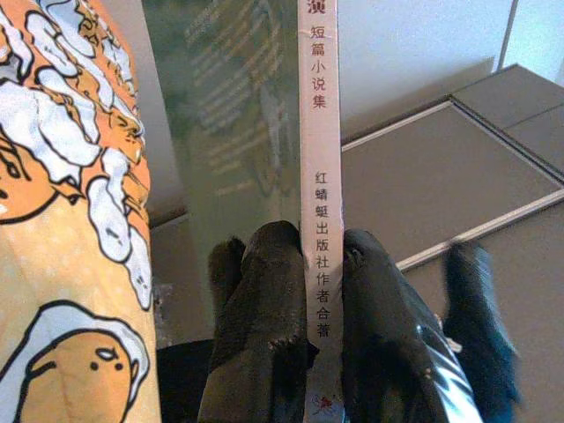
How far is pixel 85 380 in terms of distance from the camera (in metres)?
0.335

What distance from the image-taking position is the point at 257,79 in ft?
0.393

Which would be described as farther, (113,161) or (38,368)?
(113,161)

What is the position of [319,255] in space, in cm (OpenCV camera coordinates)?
(0.7, 0.9, 7.2)

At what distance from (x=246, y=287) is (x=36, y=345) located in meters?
0.316

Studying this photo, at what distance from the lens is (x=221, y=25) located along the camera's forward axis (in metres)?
0.139

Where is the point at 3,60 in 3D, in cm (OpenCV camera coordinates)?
(-34.1, -18.5, 42.9)

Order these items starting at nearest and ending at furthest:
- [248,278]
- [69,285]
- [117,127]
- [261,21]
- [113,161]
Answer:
[248,278]
[261,21]
[69,285]
[113,161]
[117,127]

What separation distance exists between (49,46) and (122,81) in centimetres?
31.7

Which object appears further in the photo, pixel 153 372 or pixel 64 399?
pixel 153 372

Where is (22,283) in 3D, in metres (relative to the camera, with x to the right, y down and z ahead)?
(-0.229, 0.061, 0.308)

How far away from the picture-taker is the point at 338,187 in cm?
7.1

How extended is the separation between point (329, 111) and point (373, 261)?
31mm

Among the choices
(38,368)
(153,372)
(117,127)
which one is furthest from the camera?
(117,127)

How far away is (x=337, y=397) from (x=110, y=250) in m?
0.466

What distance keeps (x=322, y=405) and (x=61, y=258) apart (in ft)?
1.243

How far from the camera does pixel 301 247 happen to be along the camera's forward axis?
2.86 inches

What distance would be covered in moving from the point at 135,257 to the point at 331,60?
536mm

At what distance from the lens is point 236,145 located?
154mm

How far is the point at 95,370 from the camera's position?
354 mm

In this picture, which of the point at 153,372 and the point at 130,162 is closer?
the point at 153,372

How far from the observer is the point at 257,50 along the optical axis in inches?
4.58

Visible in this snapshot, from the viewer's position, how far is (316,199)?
2.79 inches
